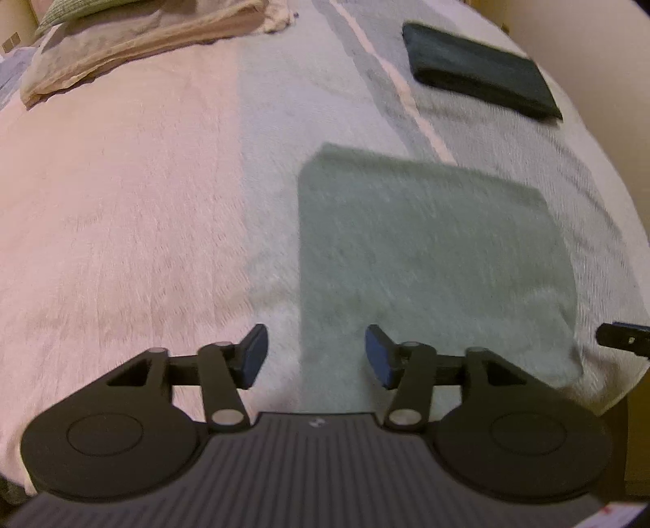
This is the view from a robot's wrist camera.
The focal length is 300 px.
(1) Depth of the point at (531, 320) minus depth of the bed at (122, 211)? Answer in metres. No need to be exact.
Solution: -0.08 m
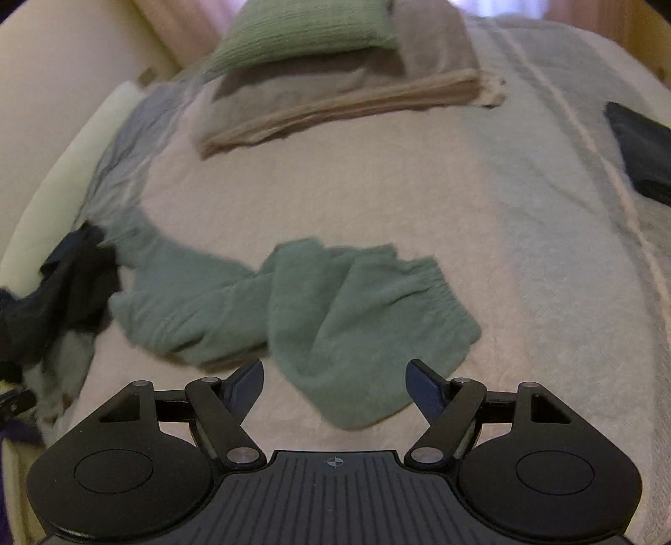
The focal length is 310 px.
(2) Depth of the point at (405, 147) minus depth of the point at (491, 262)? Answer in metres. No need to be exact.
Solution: 0.14 m
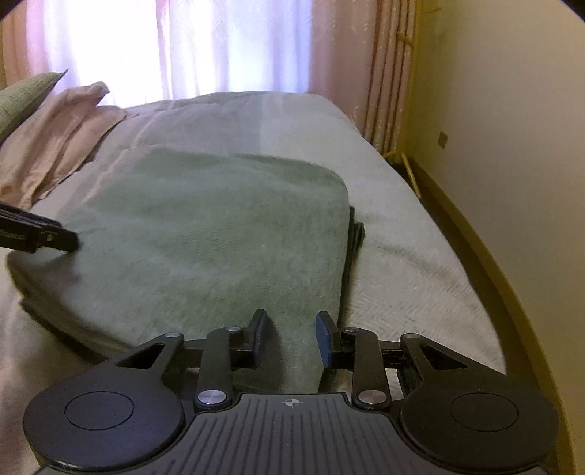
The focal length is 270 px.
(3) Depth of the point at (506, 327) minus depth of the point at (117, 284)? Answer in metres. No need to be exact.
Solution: 0.74 m
